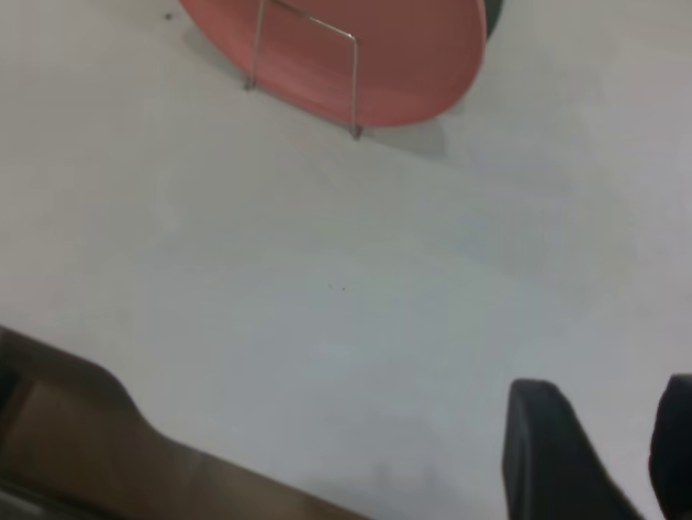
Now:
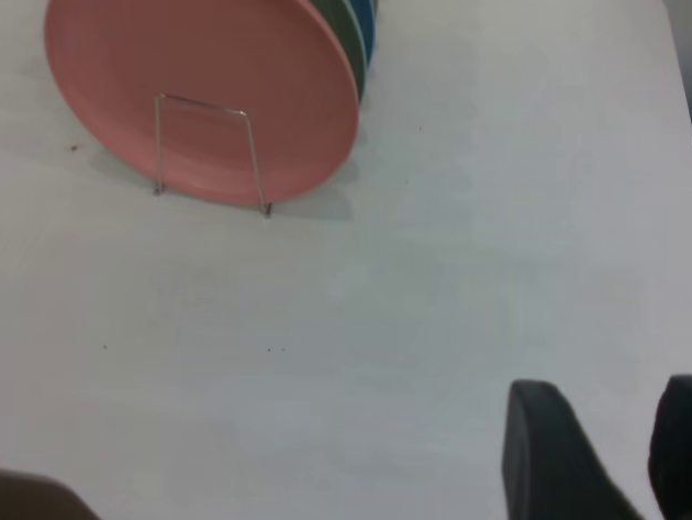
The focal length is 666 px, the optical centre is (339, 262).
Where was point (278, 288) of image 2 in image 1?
[350, 223]
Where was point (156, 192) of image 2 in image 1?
[245, 87]
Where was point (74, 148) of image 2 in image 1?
[168, 17]
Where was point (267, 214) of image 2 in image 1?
[356, 137]
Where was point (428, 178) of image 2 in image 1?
[541, 129]
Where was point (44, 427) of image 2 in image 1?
[99, 316]
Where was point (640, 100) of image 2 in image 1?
out of view
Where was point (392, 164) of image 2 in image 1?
[505, 103]
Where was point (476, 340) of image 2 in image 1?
[542, 324]
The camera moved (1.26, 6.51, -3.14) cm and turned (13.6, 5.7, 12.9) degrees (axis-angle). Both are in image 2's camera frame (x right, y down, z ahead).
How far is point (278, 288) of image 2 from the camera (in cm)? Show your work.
In image 1: (350, 223)
Lens distortion: small
Corrected for the turn = (350, 223) rotated by (-13.6, -5.7, -12.9) degrees = (292, 387)
Disparity in y = 387 - 288 = 99 px
Pixels from centre = 387 - 262 = 125 px
Depth = (focal length * move down - pixels from centre * move ahead) / disparity = (666 * 6.51 - 125 * (-3.14)) / 99 = (4335.66 - (-392.5)) / 99 = 4728.16 / 99 = 47.8 cm
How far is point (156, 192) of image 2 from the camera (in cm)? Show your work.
In image 1: (245, 87)
Lens distortion: small
Corrected for the turn = (245, 87) rotated by (-13.6, -5.7, -12.9) degrees = (161, 278)
Disparity in y = 278 - 192 = 86 px
Pixels from centre = 278 - 262 = 16 px
Depth = (focal length * move down - pixels from centre * move ahead) / disparity = (666 * 6.51 - 16 * (-3.14)) / 86 = (4335.66 - (-50.24)) / 86 = 4385.9 / 86 = 51.0 cm
